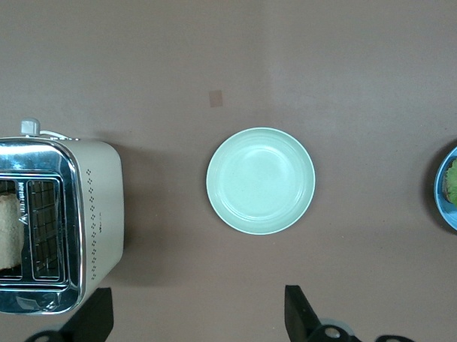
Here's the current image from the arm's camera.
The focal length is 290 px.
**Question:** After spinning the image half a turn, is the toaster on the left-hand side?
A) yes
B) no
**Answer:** B)

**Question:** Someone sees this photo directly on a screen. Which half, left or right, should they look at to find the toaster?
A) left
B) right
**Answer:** A)

